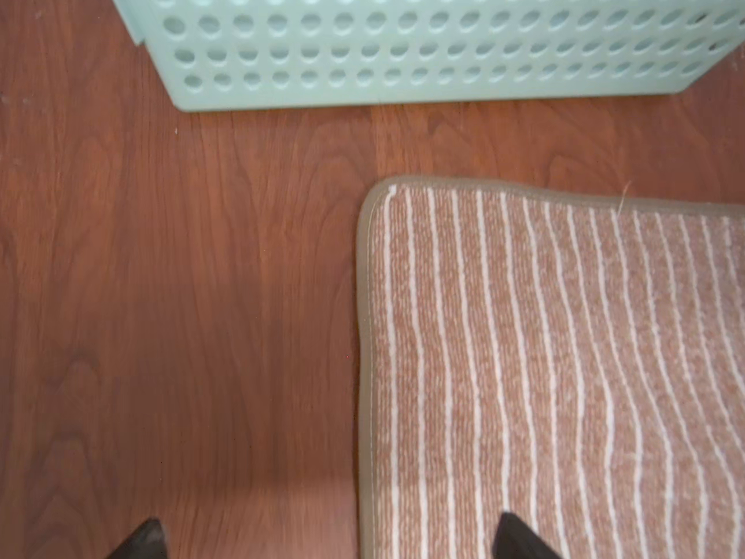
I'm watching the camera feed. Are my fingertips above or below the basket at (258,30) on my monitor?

below

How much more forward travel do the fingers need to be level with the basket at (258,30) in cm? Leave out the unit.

15.2

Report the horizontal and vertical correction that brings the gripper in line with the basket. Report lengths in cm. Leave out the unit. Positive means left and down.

(3.5, -11.2)

